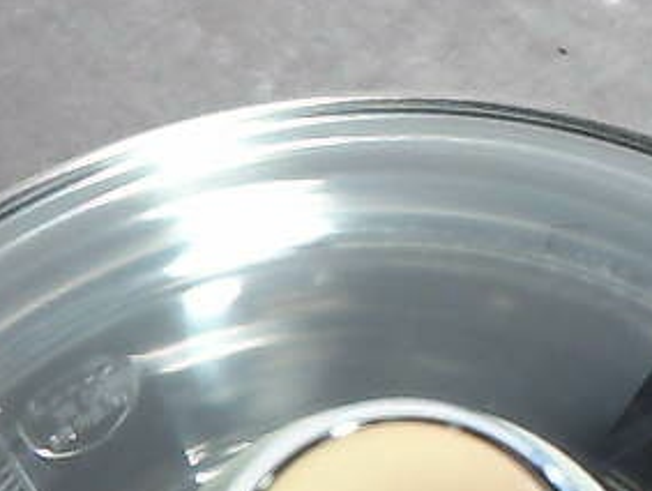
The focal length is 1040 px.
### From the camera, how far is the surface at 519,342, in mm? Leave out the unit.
184

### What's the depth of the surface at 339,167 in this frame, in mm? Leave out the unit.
188

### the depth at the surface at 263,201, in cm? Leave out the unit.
18.7

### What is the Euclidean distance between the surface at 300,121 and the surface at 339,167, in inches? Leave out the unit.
0.4

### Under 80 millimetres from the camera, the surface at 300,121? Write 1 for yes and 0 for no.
0

